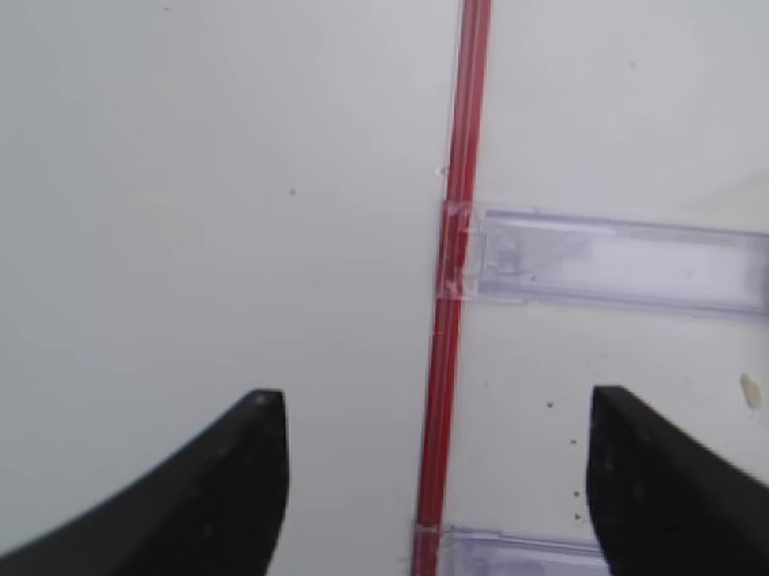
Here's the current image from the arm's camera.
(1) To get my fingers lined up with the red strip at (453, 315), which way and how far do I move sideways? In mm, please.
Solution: right by 8 millimetres
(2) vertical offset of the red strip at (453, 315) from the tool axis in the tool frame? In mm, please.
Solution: down by 39 millimetres
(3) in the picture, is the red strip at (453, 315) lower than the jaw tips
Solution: no
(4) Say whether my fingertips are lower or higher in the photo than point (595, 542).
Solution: higher
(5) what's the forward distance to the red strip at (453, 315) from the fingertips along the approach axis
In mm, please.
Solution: 140 millimetres
